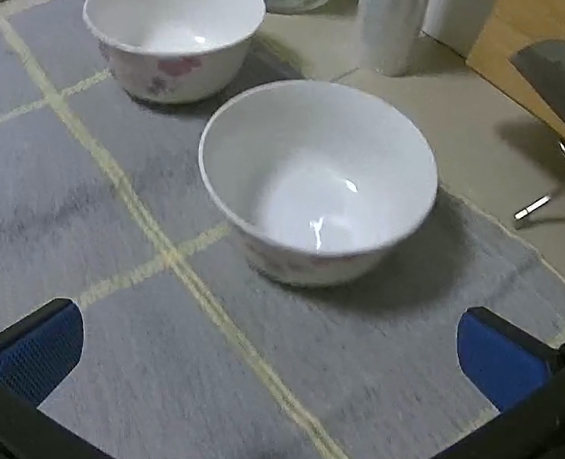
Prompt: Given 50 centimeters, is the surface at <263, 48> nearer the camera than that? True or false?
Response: True

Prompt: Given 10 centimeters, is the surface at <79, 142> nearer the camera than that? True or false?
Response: False

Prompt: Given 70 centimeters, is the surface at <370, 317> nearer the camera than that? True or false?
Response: True

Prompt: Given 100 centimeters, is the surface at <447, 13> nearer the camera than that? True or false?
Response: True

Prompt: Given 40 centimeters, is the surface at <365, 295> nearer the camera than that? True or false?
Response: True

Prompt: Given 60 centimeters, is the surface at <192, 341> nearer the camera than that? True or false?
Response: True

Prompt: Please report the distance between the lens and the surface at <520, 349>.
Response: Around 10.6 centimeters

